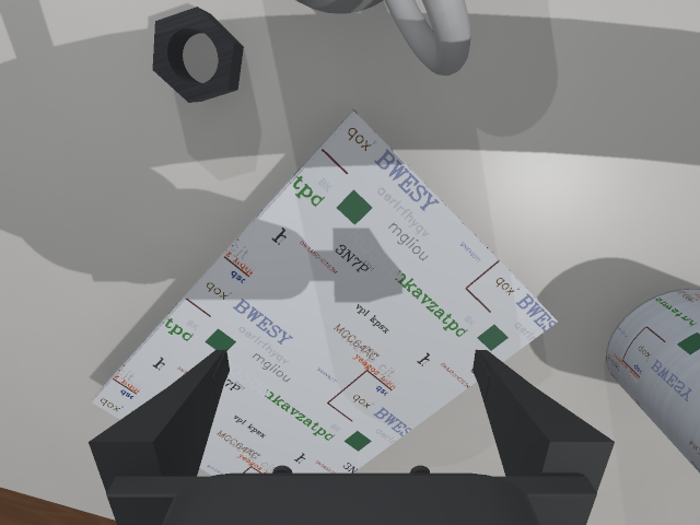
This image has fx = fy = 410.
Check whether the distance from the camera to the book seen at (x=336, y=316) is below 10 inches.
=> yes
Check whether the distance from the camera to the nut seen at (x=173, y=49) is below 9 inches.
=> yes
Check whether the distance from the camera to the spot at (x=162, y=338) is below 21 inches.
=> yes
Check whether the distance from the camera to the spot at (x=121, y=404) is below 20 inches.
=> yes
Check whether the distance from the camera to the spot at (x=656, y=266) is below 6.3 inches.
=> no
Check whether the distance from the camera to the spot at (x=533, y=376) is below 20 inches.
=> yes
